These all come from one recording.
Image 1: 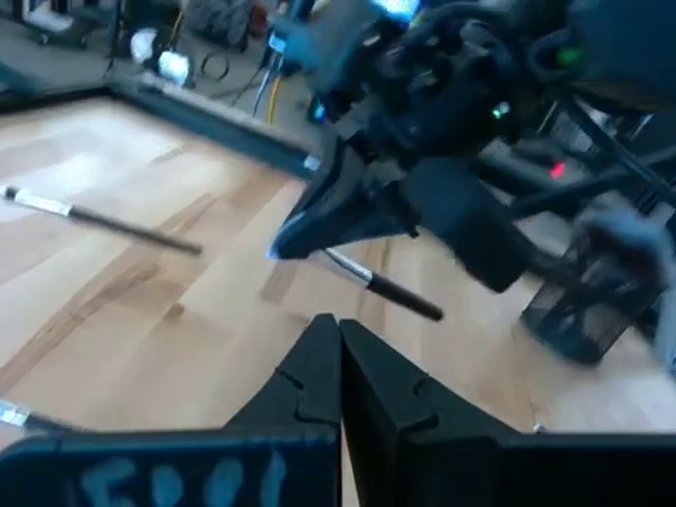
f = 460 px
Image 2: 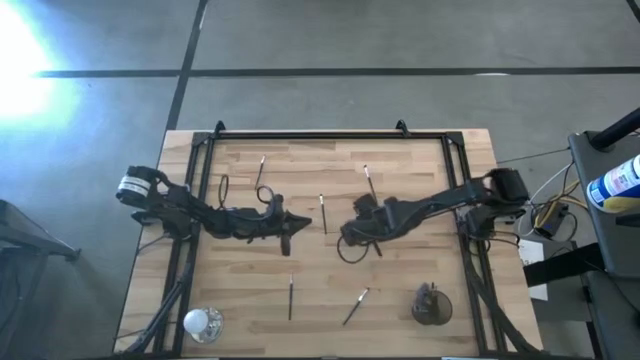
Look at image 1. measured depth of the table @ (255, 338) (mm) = 295
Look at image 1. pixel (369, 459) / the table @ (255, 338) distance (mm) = 228
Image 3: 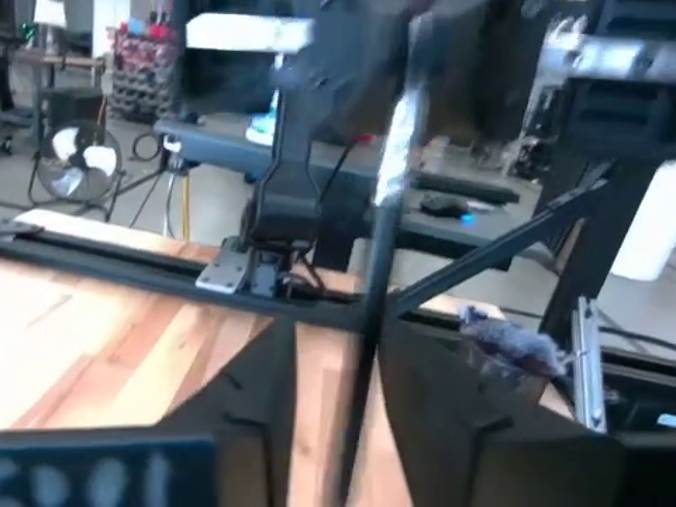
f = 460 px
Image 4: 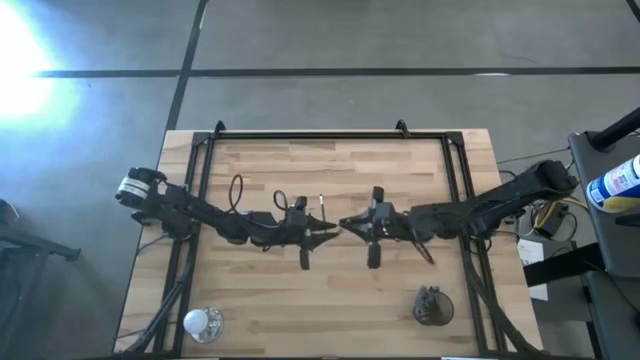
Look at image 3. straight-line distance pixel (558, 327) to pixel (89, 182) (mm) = 2991
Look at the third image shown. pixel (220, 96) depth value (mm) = 179
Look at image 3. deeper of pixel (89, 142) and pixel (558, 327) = pixel (89, 142)
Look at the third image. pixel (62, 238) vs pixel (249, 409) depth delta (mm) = 519
